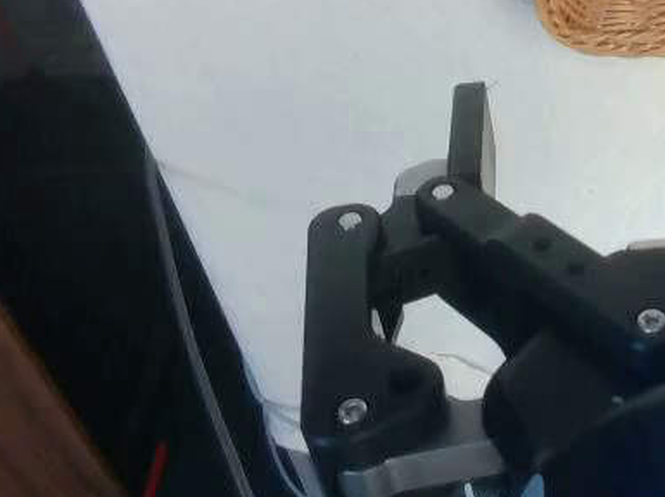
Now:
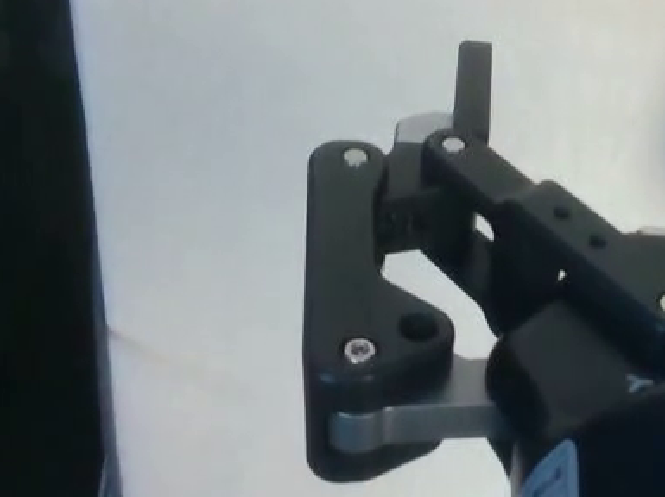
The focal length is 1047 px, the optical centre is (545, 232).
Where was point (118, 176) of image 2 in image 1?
[137, 83]
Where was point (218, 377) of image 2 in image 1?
[263, 228]
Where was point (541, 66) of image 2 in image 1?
out of view
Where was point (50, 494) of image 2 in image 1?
[237, 380]
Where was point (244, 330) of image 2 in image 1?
[265, 187]
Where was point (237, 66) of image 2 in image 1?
out of view
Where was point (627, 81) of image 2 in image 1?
out of view
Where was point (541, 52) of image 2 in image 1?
out of view
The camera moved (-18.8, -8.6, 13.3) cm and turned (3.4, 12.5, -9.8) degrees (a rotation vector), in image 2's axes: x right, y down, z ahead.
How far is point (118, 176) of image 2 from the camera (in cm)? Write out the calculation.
Match in image 1: (137, 83)
Lens distortion: small
Corrected for the turn = (137, 83) rotated by (-3.4, -12.5, 9.8) degrees = (-118, 37)
Disparity in x = -118 - 118 = -236 px
Pixels from centre = -118 - 545 = -663 px
Depth = (focal length × move right - pixels from centre × move ahead) / disparity = (1047 × (-18.8) - (-663) × 13.3) / (-236) = (-19683.6 - (-8817.9)) / (-236) = -10865.7 / (-236) = 46.0 cm
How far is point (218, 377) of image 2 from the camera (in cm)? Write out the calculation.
Match in image 1: (263, 228)
Lens distortion: small
Corrected for the turn = (263, 228) rotated by (-3.4, -12.5, 9.8) degrees = (-1, 220)
Disparity in x = -1 - 218 = -219 px
Pixels from centre = -1 - 545 = -546 px
Depth = (focal length × move right - pixels from centre × move ahead) / disparity = (1047 × (-18.8) - (-546) × 13.3) / (-219) = (-19683.6 - (-7261.8)) / (-219) = -12421.8 / (-219) = 56.7 cm
